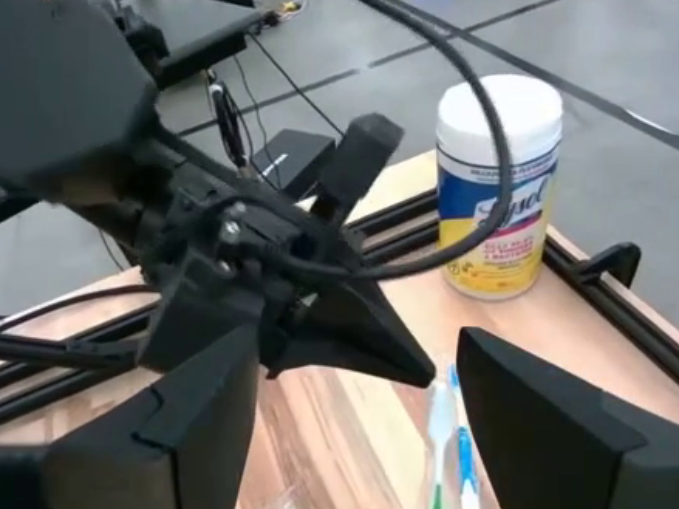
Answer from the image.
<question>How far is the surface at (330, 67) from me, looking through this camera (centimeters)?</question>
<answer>I'd estimate 321.6 centimeters.</answer>
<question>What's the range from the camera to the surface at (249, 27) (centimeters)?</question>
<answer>It's 98.5 centimeters away.</answer>
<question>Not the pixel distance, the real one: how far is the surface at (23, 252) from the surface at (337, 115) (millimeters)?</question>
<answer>Estimated: 1714 millimeters.</answer>
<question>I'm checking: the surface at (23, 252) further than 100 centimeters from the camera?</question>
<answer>yes</answer>
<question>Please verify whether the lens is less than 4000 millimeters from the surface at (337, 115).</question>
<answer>yes</answer>
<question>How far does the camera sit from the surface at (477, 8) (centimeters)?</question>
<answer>About 352.7 centimeters.</answer>
